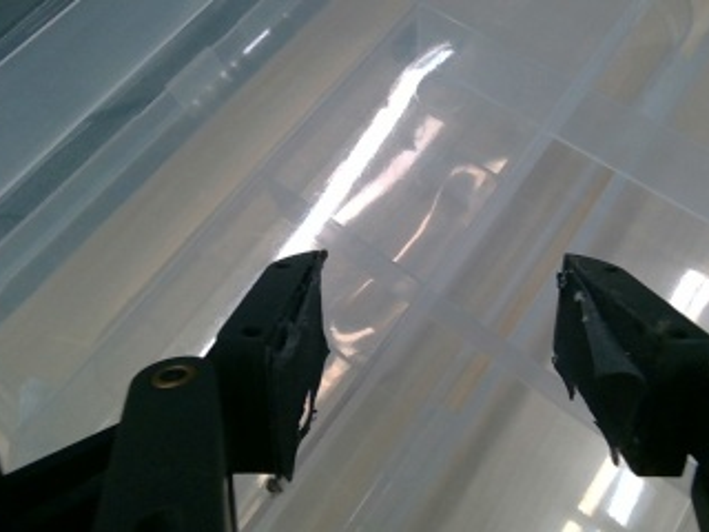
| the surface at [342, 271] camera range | 27.9 cm. |
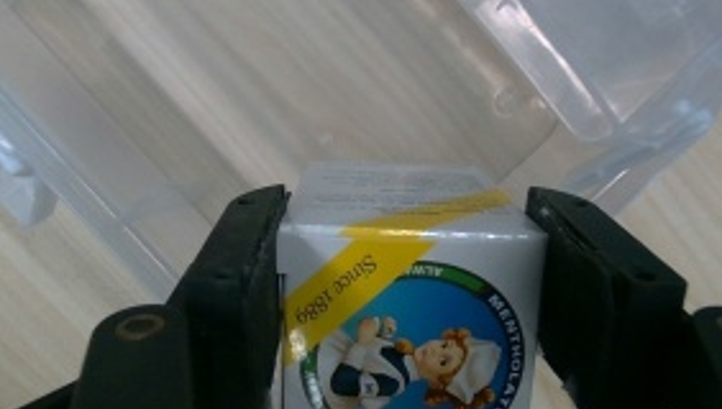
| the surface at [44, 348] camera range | 25.9 cm. |
